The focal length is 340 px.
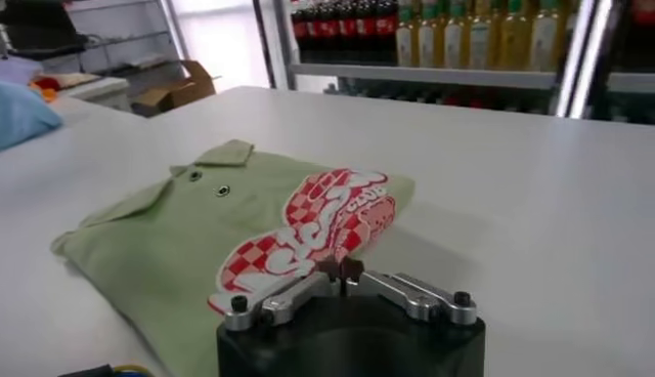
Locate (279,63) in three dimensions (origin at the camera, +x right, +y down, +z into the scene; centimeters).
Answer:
(-34.0, -85.7, 224.2)

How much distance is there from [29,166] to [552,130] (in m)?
0.804

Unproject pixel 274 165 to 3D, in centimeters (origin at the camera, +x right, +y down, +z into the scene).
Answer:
(-7.0, -3.4, 42.2)

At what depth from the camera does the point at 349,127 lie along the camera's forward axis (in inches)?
20.30

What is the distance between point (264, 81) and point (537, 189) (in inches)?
94.48

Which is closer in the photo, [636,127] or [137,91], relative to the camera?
[636,127]

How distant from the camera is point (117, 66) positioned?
2817mm

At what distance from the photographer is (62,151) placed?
61.7cm

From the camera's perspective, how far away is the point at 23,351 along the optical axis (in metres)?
0.241

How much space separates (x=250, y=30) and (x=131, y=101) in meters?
1.166

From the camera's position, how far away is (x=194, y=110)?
2.355 ft

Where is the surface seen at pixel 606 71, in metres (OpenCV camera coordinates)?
(0.573, -0.252, 0.701)

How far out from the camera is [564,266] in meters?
0.244

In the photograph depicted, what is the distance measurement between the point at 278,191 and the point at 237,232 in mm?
73

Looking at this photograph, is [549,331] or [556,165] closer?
[549,331]

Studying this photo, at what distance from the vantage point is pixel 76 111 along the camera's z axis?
0.862 metres

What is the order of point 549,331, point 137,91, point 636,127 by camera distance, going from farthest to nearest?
point 137,91 → point 636,127 → point 549,331

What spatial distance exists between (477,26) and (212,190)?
2.696 ft

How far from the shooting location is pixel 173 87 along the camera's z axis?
269.2 centimetres

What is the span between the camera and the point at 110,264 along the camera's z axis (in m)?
0.293

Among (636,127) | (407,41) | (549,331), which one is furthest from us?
(407,41)

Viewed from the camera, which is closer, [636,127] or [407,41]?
[636,127]

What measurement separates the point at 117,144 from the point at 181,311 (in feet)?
1.589
